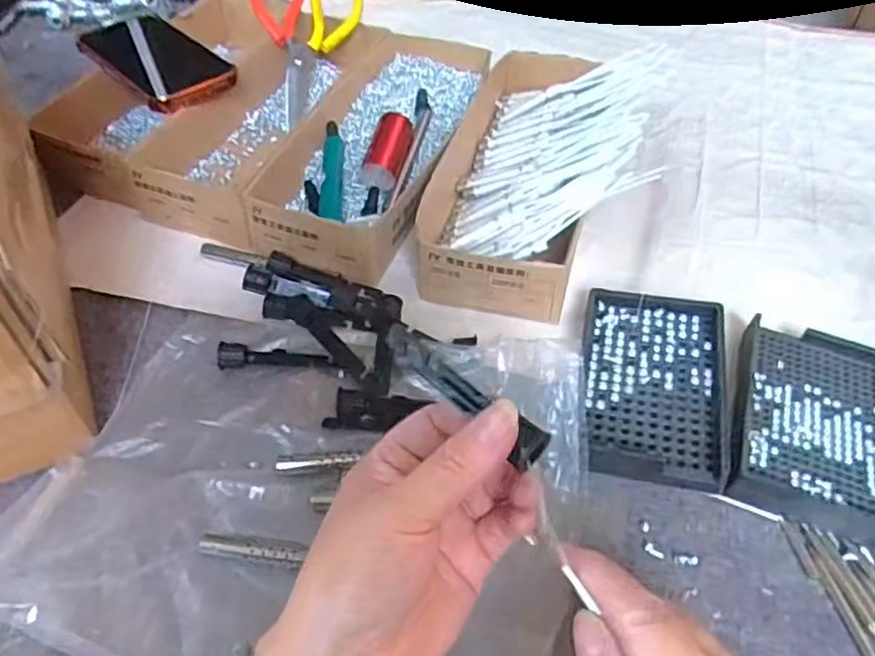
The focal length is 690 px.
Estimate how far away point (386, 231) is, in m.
0.569
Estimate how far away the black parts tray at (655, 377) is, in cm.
43.3
